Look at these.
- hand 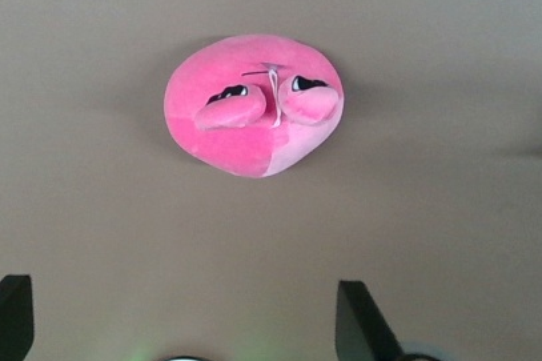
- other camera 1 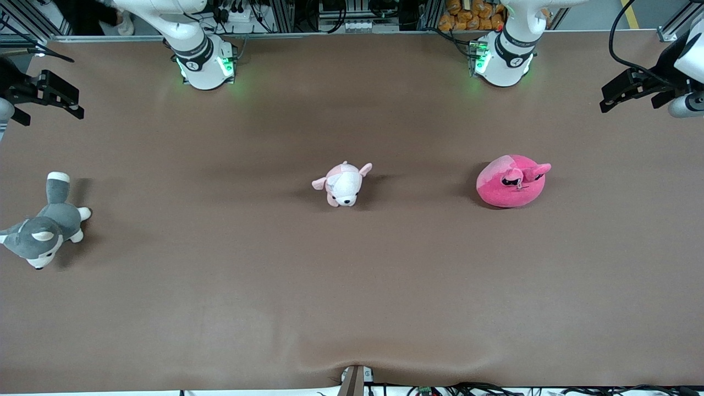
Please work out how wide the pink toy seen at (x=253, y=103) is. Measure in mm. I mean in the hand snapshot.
181 millimetres

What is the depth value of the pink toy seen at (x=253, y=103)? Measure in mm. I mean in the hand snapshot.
It's 436 millimetres away.

